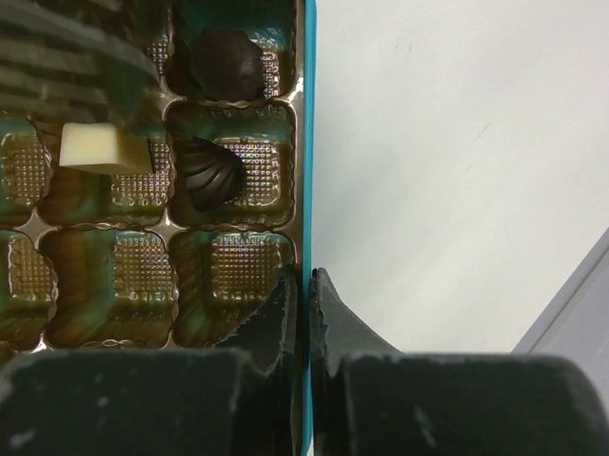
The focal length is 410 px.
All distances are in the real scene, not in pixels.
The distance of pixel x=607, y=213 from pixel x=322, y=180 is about 30.2 cm.
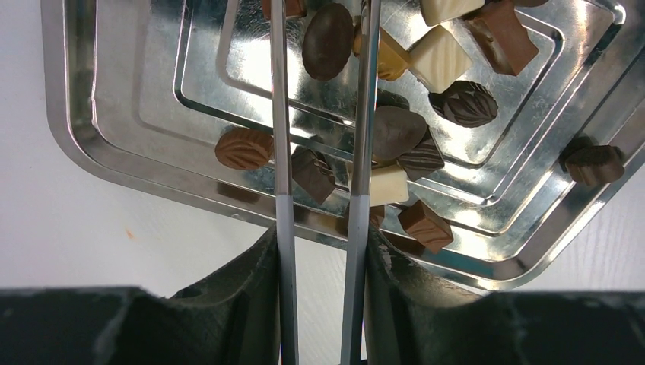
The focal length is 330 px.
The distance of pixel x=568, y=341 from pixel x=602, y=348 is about 0.3 cm.
